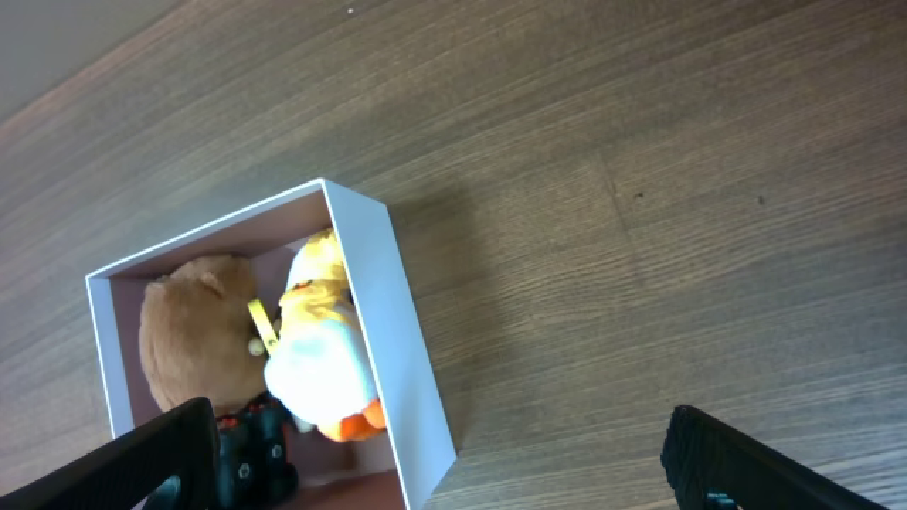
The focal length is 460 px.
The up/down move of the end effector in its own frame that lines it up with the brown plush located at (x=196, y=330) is 9.1 centimetres down.
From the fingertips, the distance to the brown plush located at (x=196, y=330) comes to 24.7 centimetres.
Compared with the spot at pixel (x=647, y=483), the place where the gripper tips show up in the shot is higher.
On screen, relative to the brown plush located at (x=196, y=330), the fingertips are lower.
